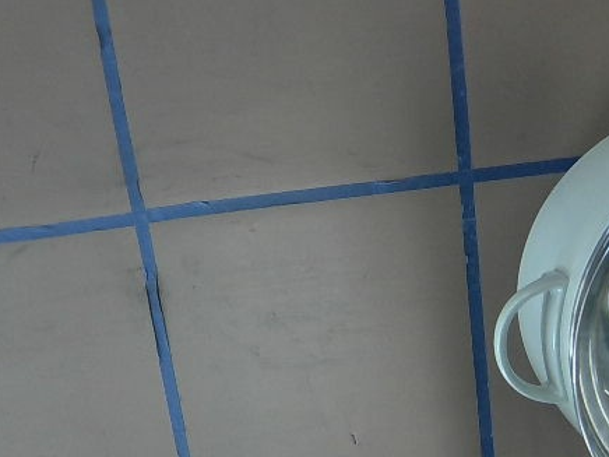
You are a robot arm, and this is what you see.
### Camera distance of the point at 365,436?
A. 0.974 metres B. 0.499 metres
B

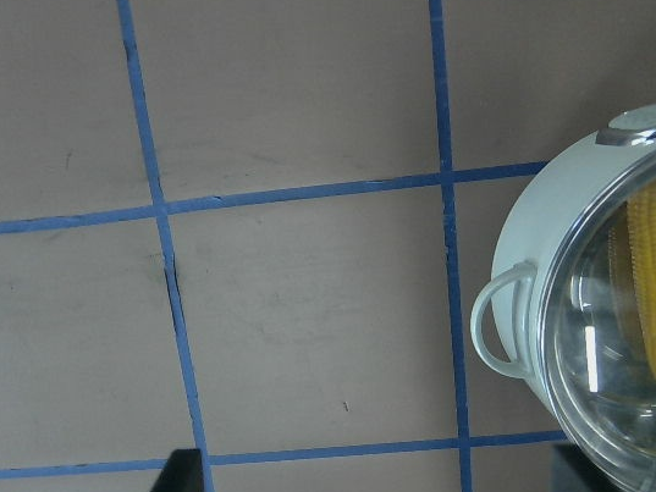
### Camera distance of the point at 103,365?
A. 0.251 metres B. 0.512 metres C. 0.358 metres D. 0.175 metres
B

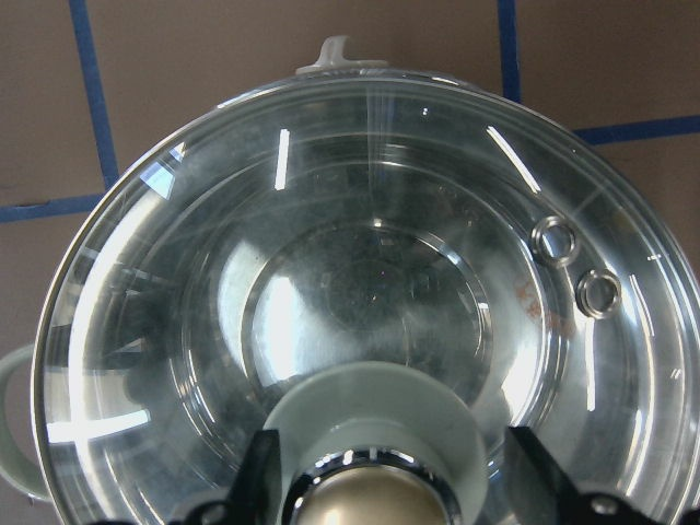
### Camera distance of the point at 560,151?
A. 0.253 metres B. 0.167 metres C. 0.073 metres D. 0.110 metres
B

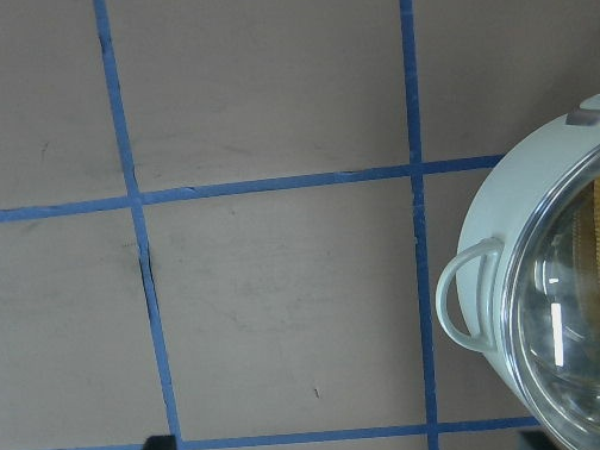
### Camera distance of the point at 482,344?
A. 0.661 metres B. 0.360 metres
B

